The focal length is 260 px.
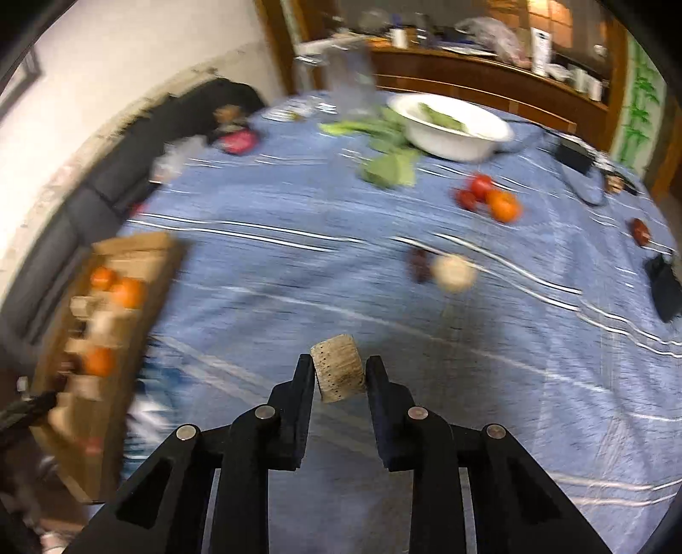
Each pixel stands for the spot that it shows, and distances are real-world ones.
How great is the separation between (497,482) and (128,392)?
27.8 cm

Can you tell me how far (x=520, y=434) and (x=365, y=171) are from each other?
0.945 feet

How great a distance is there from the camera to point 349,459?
0.455 ft

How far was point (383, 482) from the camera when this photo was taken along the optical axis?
0.127m

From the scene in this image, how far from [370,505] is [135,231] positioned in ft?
1.526

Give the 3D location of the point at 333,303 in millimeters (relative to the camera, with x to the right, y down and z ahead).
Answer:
(-3, 7, 198)

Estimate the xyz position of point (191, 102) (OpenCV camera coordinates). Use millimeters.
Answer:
(-670, -881, 823)

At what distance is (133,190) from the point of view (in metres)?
0.788

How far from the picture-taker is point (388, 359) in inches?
6.64

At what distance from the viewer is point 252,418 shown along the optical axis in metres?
0.069

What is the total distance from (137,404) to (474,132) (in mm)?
494

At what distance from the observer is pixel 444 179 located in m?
0.255

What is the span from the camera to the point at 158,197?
1.201ft

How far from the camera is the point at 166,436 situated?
0.520 ft

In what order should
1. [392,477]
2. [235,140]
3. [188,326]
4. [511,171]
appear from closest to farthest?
[392,477]
[188,326]
[511,171]
[235,140]

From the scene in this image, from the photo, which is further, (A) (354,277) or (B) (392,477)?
(A) (354,277)

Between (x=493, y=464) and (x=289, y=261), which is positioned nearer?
(x=493, y=464)

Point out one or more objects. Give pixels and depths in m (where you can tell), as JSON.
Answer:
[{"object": "blue tablecloth", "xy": [299, 239], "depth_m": 0.242}, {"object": "tomato", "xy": [481, 186], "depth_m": 0.215}, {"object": "date", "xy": [419, 264], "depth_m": 0.185}, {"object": "white bowl", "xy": [452, 128]}, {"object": "tan cake block", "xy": [338, 373], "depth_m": 0.104}, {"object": "round cake", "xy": [454, 273], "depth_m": 0.175}]
